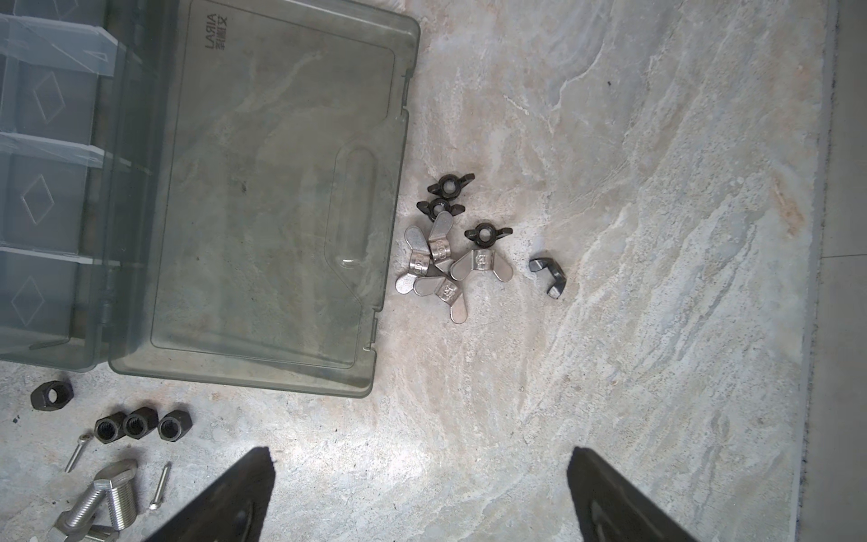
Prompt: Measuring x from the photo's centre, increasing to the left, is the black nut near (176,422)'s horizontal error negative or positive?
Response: positive

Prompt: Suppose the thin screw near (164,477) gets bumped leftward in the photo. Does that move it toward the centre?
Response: no

